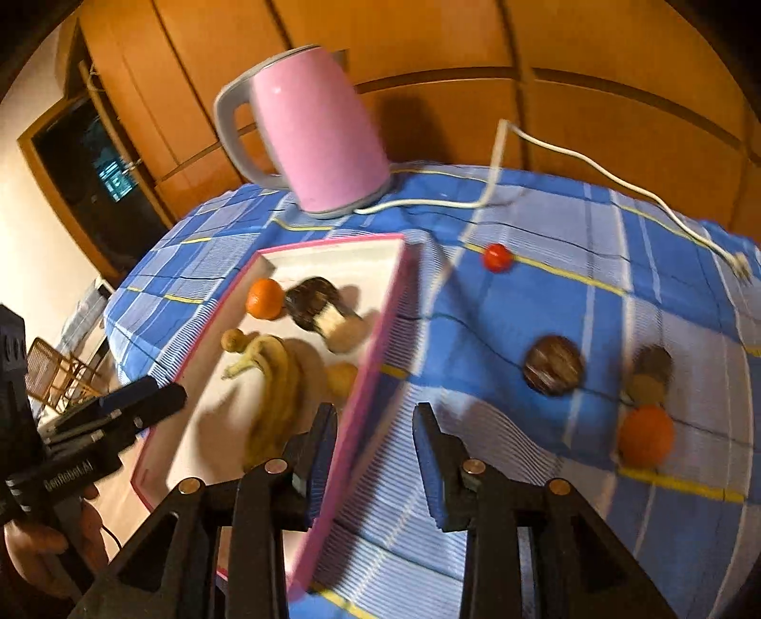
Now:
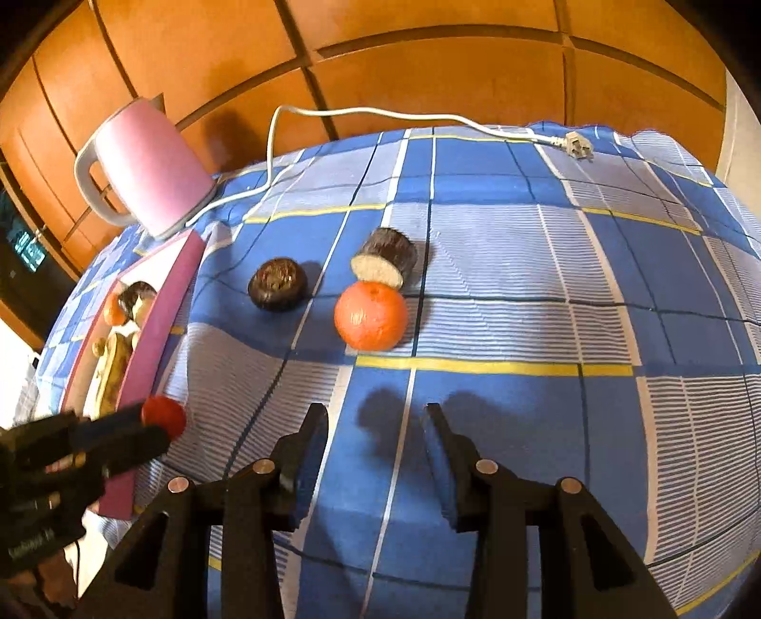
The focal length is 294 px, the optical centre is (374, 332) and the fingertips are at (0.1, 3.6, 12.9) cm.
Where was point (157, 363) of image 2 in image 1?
[367, 410]
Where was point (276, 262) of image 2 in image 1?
[560, 342]
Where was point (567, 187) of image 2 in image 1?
[737, 318]
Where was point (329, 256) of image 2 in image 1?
[587, 340]
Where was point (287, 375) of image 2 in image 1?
[570, 475]
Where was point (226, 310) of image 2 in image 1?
[497, 383]
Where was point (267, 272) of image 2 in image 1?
[556, 355]
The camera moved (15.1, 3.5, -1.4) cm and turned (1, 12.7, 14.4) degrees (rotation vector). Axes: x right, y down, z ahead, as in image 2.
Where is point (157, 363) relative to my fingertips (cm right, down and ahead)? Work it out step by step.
Same point in image 1: (367, 410)
Lens distortion: too large to triangulate
Depth ≈ 19.7 cm
Right of the camera ≈ -18.3 cm
Down from the camera ≈ 2.5 cm
Offset = (right, down, depth) − fingertips = (-18.3, 2.5, 19.7) − (0.1, 3.6, 12.9) = (-18.4, -1.1, 6.8) cm
Between the fingers? no
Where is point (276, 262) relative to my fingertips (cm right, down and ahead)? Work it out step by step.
Same point in image 1: (560, 342)
Lens distortion: too large to triangulate
Depth ≈ 20.1 cm
Right of the camera ≈ -7.2 cm
Down from the camera ≈ -5.1 cm
Offset = (right, down, depth) − fingertips = (-7.2, -5.1, 20.1) − (0.1, 3.6, 12.9) = (-7.3, -8.7, 7.2) cm
Between the fingers? no
